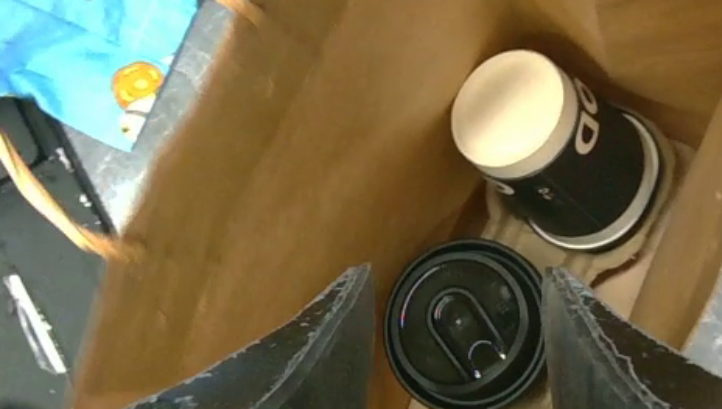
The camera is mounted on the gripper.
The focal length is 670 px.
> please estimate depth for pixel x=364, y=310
13.4 centimetres
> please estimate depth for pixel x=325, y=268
29.3 centimetres
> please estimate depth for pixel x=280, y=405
7.8 centimetres
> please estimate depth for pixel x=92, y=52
48.6 centimetres
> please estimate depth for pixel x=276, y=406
7.7 centimetres
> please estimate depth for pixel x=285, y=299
27.0 centimetres
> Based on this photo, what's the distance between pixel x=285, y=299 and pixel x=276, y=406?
19.5 centimetres
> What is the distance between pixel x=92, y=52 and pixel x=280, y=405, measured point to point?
46.0 centimetres
